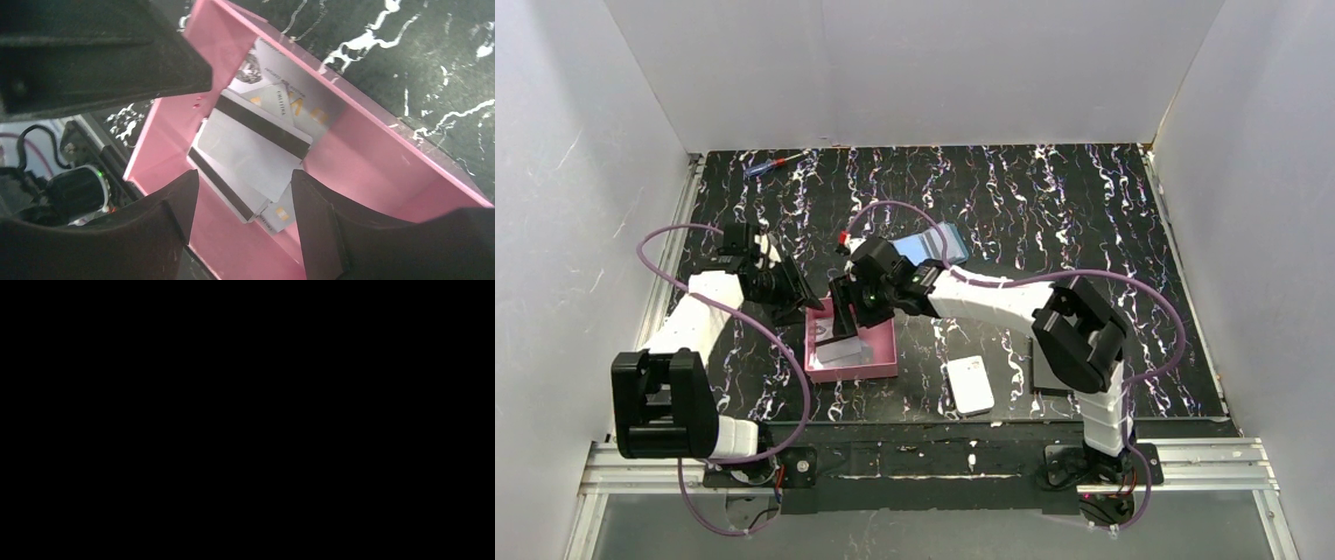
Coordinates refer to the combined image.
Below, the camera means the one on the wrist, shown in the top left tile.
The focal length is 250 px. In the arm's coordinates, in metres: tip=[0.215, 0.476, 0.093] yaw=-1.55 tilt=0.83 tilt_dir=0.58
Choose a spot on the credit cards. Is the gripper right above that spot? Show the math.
Credit cards: pixel (257, 146)
Where the gripper would land: (272, 153)
Gap right in the image ≈ -0.013 m
Gap up in the image ≈ 0.004 m
Image right, in the arm's axes = (cos(yaw), sin(yaw)) = (cos(-1.55), sin(-1.55)) = (0.021, -1.000)
Image up, in the arm's axes = (-sin(yaw), cos(yaw)) = (1.000, 0.021)
Move = gap right × image right + gap up × image up = -0.013 × (0.021, -1.000) + 0.004 × (1.000, 0.021) = (0.004, 0.013) m
New position = tip + move = (0.215, 0.476) + (0.004, 0.013) = (0.219, 0.489) m
Length of the move = √(0.004² + 0.013²) = 0.014 m
Lined up (within 0.02 m)? 0.014 < 0.02, so yes
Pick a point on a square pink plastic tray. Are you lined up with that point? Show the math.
Square pink plastic tray: pixel (374, 158)
Where the gripper would land: (272, 153)
Gap right in the image ≈ 0.070 m
Gap up in the image ≈ 0.003 m
Image right, in the arm's axes = (cos(yaw), sin(yaw)) = (cos(-1.55), sin(-1.55)) = (0.021, -1.000)
Image up, in the arm's axes = (-sin(yaw), cos(yaw)) = (1.000, 0.021)
Move = gap right × image right + gap up × image up = 0.070 × (0.021, -1.000) + 0.003 × (1.000, 0.021) = (0.004, -0.070) m
New position = tip + move = (0.215, 0.476) + (0.004, -0.070) = (0.219, 0.406) m
Length of the move = √(0.004² + (-0.070)²) = 0.070 m
Lined up (within 0.02 m)? 0.070 ≥ 0.02, so no
